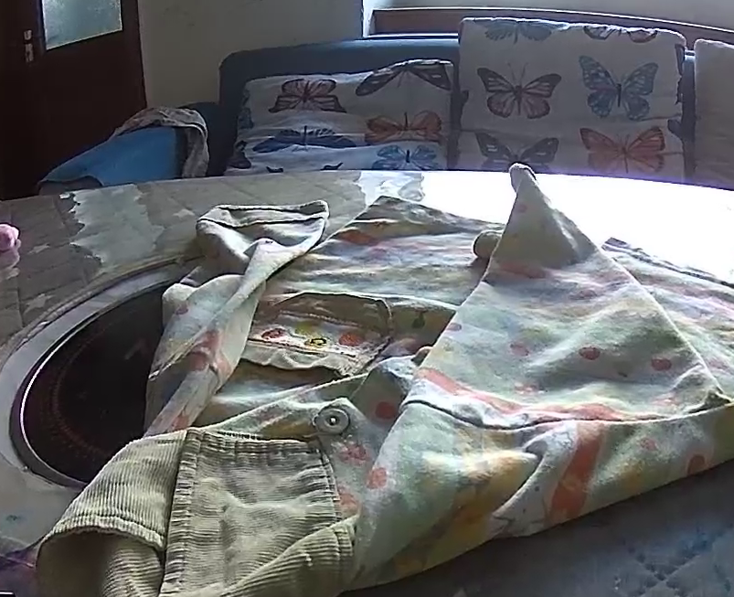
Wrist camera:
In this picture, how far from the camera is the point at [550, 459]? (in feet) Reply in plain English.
It's 0.7 ft away.
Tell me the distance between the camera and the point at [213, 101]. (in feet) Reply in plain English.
Approximately 6.5 ft.
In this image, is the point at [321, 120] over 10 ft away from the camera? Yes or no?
no
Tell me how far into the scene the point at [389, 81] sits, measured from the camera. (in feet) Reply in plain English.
It's roughly 6.0 ft from the lens.
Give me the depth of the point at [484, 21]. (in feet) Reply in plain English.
Its depth is about 5.8 ft.
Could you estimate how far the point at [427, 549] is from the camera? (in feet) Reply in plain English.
Roughly 0.7 ft from the viewpoint.
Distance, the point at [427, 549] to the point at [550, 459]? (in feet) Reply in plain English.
0.2 ft
